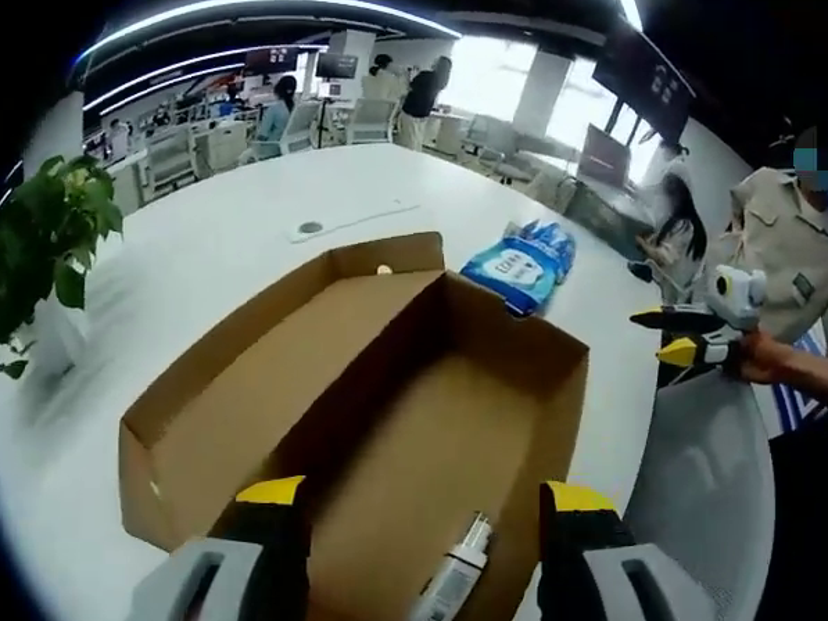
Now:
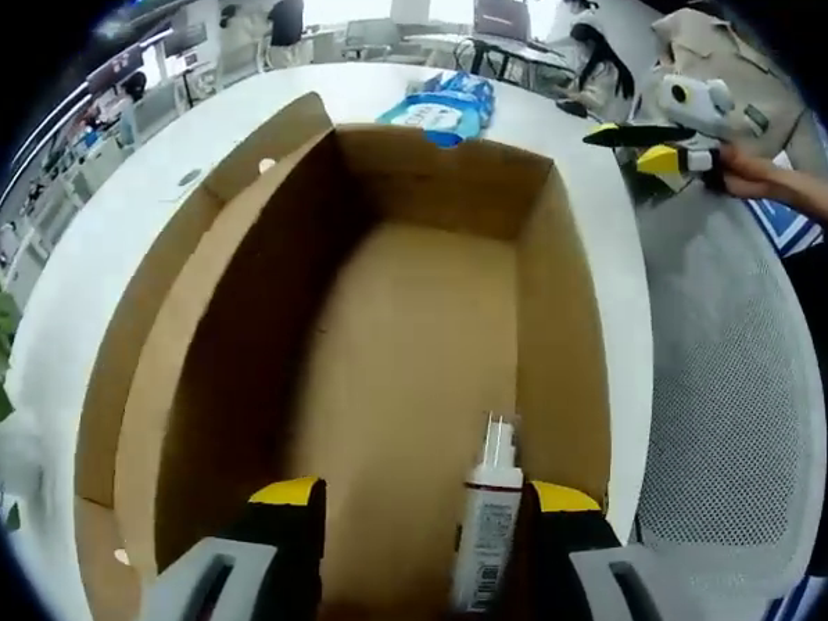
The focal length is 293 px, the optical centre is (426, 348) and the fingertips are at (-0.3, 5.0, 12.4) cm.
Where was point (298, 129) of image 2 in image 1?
[418, 258]
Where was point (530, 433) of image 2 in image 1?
[502, 536]
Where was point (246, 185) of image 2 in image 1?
[362, 274]
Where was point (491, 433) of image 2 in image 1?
[475, 526]
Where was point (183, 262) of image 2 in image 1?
[296, 307]
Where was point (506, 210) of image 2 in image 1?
[543, 374]
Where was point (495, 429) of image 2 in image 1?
[479, 525]
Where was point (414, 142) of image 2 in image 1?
[496, 305]
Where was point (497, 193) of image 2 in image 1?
[540, 361]
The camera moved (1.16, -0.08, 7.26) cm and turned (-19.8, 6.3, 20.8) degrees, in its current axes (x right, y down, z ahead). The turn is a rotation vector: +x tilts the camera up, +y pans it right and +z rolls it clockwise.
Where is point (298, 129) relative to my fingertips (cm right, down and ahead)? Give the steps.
Same point in image 1: (418, 258)
Lens distortion: too large to triangulate
Estimated depth ~ 15.2 cm
Right of the camera ~ -9.2 cm
Down from the camera ~ -15.9 cm
Offset = (right, down, depth) - fingertips = (-9.2, -15.9, 15.2) - (-0.3, 5.0, 12.4) = (-8.9, -20.9, 2.8) cm
Would the fingertips close on that exact spot? no
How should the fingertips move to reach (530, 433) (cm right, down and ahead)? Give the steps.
Same point in image 1: (502, 536)
Lens distortion: too large to triangulate
Estimated depth ~ 15.1 cm
Right of the camera ~ 5.8 cm
Down from the camera ~ 4.7 cm
Offset = (right, down, depth) - fingertips = (5.8, 4.7, 15.1) - (-0.3, 5.0, 12.4) = (6.1, -0.3, 2.7) cm
Would the fingertips close on that exact spot? no
